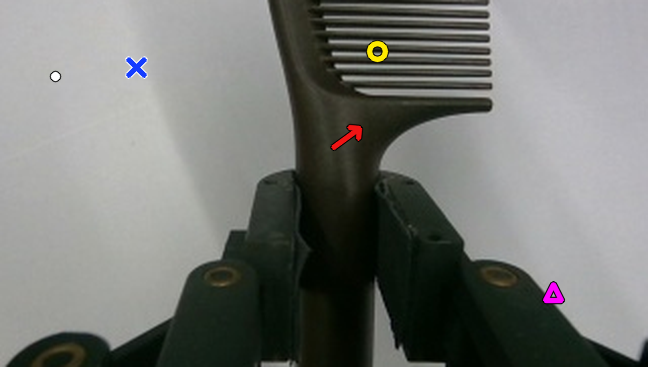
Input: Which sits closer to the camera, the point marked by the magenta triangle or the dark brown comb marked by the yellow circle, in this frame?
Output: dark brown comb marked by the yellow circle
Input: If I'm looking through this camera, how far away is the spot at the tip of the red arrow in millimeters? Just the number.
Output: 84
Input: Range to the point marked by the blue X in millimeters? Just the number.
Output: 167
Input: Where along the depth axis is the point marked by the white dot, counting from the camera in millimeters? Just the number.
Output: 164
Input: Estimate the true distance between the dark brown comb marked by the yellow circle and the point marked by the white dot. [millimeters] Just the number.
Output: 140
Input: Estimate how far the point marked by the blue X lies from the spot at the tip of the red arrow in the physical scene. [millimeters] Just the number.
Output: 121
